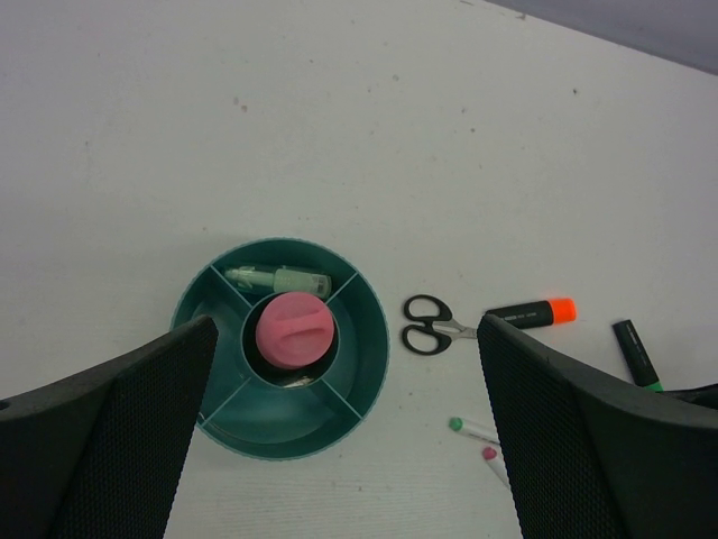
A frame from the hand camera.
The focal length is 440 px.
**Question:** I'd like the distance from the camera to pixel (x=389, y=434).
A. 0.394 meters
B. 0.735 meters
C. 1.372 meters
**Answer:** A.

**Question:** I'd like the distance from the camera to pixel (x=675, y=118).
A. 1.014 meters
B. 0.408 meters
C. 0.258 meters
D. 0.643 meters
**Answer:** D.

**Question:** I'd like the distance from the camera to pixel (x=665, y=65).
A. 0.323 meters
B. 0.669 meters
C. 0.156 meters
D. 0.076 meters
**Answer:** B.

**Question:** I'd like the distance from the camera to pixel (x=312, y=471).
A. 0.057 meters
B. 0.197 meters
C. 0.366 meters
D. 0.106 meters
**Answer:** C.

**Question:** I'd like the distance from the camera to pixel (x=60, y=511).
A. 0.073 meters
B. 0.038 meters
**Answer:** A.

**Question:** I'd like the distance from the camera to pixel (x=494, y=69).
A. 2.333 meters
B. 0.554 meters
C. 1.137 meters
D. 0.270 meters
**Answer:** B.

